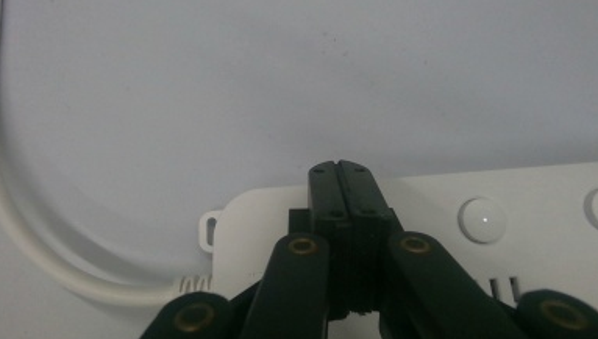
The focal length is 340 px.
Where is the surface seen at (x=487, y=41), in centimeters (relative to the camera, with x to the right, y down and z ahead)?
(9.3, -6.3, 16.6)

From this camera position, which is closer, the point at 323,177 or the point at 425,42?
the point at 323,177

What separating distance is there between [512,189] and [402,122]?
56 mm

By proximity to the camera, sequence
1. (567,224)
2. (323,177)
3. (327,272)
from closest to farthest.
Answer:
(327,272), (323,177), (567,224)

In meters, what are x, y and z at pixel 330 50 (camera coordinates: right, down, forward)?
(0.015, -0.058, 0.166)

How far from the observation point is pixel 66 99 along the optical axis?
6.32 inches

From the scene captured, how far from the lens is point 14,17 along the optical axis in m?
0.173

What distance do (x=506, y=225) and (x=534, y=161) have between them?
57 mm

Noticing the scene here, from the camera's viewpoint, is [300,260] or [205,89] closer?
[300,260]

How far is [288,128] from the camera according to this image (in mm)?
156

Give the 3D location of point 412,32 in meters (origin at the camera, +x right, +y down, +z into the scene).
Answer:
(0.057, -0.069, 0.168)

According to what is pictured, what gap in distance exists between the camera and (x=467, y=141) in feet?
0.503

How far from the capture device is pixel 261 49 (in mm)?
167

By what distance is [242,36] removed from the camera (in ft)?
0.553

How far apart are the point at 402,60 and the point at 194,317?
0.150 m

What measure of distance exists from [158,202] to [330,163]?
8.5 cm

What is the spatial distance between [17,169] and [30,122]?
23 millimetres

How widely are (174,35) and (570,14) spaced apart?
0.200 meters

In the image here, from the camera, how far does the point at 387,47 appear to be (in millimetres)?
166

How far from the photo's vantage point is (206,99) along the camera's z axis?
160 mm

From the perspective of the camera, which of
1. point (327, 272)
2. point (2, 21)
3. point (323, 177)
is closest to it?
point (327, 272)

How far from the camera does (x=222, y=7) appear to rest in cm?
17.3
